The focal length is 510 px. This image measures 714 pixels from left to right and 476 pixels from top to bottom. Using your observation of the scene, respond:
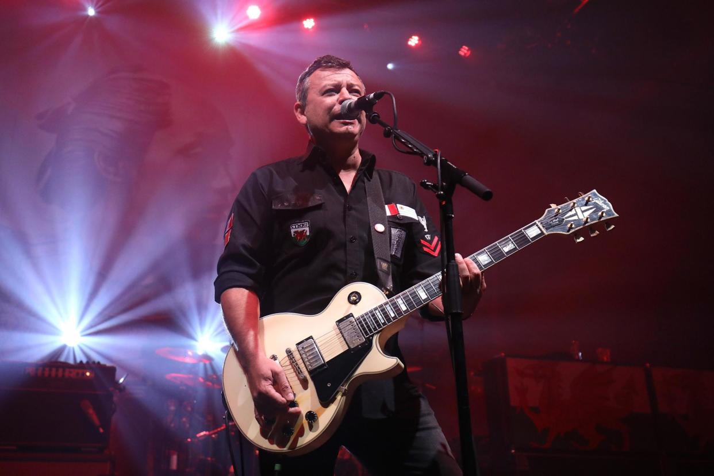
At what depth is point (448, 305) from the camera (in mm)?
1797

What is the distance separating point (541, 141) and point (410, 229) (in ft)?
18.0

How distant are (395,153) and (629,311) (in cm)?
422

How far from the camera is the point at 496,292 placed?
28.7ft

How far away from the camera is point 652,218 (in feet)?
24.0

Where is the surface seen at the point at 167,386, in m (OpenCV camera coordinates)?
(-2.79, 2.19, 7.52)

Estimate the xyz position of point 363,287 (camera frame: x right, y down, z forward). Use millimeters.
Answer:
(29, 221, 2270)

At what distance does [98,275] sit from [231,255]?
239 inches

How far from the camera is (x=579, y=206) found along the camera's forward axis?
251 centimetres

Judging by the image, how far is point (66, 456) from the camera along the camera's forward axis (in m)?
4.89

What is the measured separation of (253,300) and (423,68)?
636 centimetres

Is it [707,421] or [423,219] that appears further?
[707,421]

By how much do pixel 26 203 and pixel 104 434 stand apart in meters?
3.22

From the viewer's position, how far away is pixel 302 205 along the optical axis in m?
2.49

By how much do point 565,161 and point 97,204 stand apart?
6.60 meters

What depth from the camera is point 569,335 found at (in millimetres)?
7930

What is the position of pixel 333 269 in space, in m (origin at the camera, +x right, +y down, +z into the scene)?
(-0.11, 0.15, 2.37)

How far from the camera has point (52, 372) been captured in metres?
5.16

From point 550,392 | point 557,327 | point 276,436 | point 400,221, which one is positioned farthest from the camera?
point 557,327

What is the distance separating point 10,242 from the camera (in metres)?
6.64

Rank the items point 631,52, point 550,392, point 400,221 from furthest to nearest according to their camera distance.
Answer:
point 631,52 > point 550,392 > point 400,221
